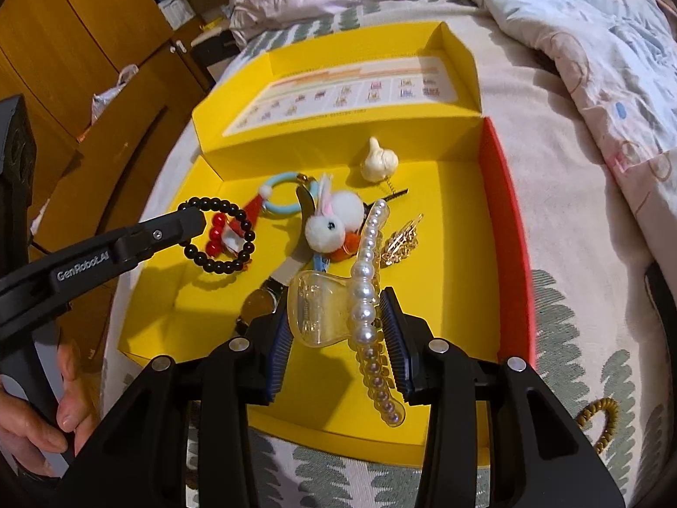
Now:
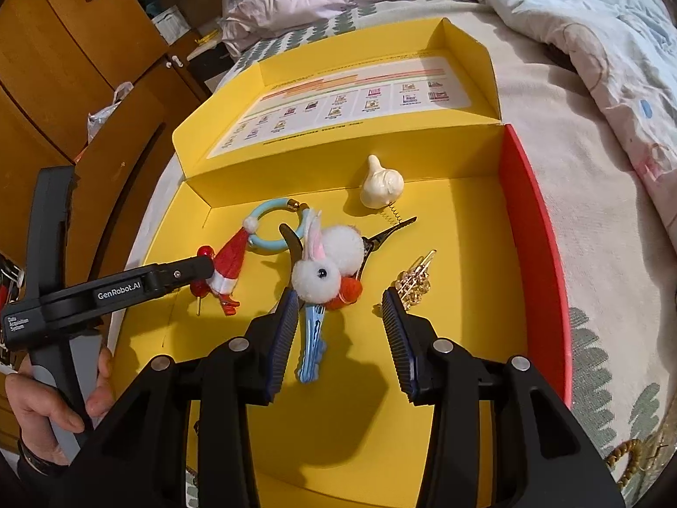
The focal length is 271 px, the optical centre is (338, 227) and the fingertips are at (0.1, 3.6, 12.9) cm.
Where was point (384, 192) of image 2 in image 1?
[381, 168]
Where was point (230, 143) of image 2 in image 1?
[244, 123]
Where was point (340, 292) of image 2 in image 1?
[344, 244]
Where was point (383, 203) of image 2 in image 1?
[380, 177]
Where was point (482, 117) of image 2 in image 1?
[466, 110]
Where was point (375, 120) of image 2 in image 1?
[376, 109]
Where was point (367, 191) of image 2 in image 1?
[367, 166]
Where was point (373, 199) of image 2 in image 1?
[372, 173]
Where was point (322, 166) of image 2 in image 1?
[328, 146]
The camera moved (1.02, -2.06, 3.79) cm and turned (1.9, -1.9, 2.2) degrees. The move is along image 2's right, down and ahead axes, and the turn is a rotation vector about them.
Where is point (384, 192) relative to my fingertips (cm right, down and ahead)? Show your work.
Same point in image 1: (381, 168)
Lens distortion: too large to triangulate
Estimated depth ≈ 19.0 cm
Right of the camera = (x - centre x) * depth / focal length = (384 - 338) * 19.0 / 271 = 3.2 cm
Down from the camera = (y - centre y) * depth / focal length = (192 - 227) * 19.0 / 271 = -2.5 cm
Offset = (right, down, depth) - fingertips = (3.2, -2.5, 19.0) - (0.1, 3.6, 12.9) = (3.1, -6.1, 6.1) cm
Between the fingers? no
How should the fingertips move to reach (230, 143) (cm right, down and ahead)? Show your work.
Same point in image 1: (244, 123)
Lens distortion: large, but it mostly cancels out here
Without the rotation = (244, 123) rotated by (-1.9, 1.9, -2.2) degrees = (251, 138)
Parallax in x = 251 - 230 = 21 px
Pixels from centre = 251 - 338 = -87 px
Depth = (focal length * move right - pixels from centre * move ahead) / parallax = (271 * 1.02 - (-87) * 3.79) / 21 = (276.42 - (-329.73)) / 21 = 606.15 / 21 = 28.9 cm
Right of the camera ≈ -12.7 cm
Down from the camera ≈ -9.9 cm
Offset = (right, down, depth) - fingertips = (-12.7, -9.9, 28.9) - (0.1, 3.6, 12.9) = (-12.8, -13.5, 16.0) cm
Between the fingers? no
